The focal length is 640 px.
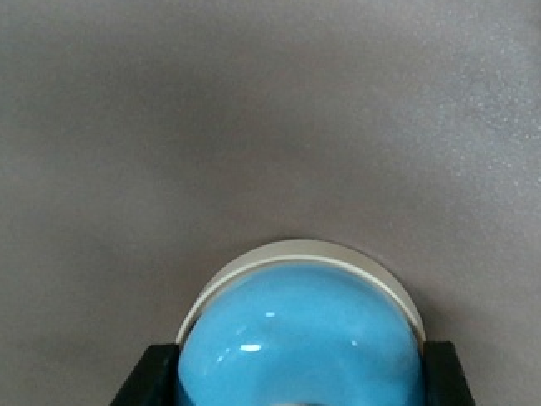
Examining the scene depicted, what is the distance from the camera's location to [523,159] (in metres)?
0.154

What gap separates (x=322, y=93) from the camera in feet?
0.511

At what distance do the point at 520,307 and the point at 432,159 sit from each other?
1.74 inches

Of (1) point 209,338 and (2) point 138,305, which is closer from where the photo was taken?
(1) point 209,338

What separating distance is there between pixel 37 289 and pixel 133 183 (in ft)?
0.120

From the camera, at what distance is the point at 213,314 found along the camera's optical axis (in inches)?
5.78

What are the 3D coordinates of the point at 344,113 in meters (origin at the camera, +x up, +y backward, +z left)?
(0.022, -0.156, -0.018)

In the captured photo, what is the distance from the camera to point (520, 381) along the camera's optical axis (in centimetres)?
16.4

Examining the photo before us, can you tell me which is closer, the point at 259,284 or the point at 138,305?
the point at 259,284

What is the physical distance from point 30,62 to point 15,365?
0.077 m

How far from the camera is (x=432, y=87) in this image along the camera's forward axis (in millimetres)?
153

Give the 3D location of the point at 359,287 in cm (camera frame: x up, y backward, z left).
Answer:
(-1.9, -14.6, -2.0)

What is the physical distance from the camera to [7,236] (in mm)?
169

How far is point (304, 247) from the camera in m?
0.158

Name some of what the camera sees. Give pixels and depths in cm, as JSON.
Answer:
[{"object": "bell", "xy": [299, 401], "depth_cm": 13.3}]

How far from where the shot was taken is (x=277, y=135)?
0.159 meters

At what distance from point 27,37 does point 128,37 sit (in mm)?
25
